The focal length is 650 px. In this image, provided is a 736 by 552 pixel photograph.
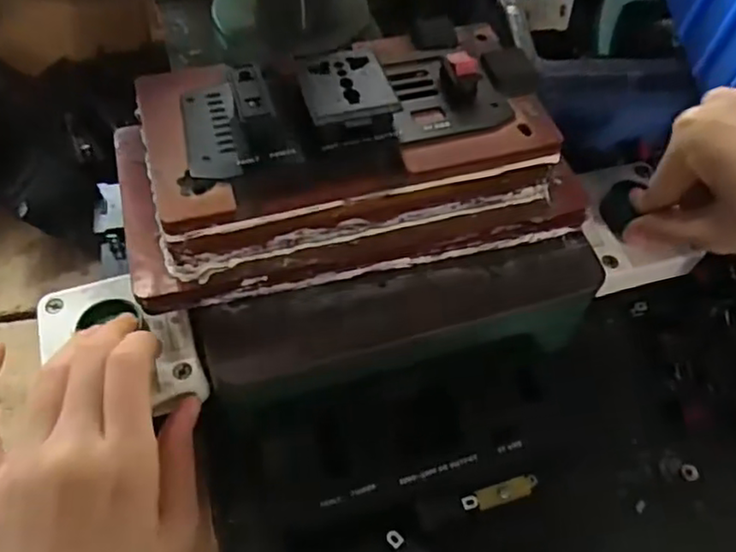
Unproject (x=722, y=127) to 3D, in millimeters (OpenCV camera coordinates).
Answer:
(146, -61, 270)

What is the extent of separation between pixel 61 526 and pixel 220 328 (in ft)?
0.332

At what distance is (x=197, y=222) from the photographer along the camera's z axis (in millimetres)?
261

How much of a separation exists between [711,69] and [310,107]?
0.206 m

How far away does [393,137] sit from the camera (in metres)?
0.289

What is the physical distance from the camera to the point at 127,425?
0.772ft

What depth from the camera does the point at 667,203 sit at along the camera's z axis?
1.030 feet

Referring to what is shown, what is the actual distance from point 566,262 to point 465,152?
0.270 feet

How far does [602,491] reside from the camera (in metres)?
0.324

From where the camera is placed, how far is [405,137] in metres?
0.289

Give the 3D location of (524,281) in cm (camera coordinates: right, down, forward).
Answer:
(7.6, 0.2, 31.9)

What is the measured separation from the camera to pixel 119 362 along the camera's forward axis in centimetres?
24.3

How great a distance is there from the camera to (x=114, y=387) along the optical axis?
9.45 inches

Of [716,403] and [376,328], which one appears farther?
[716,403]

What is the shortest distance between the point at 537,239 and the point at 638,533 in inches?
6.02

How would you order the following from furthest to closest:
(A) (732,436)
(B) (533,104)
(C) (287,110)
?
(A) (732,436), (B) (533,104), (C) (287,110)

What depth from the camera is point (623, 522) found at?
1.065 feet

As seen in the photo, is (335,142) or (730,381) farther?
(730,381)

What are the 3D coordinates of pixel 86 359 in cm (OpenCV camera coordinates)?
(-10.7, 3.2, 24.8)

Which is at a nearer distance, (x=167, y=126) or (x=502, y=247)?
(x=167, y=126)

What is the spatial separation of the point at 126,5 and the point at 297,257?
0.724 feet

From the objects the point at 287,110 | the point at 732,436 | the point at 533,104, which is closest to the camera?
the point at 287,110
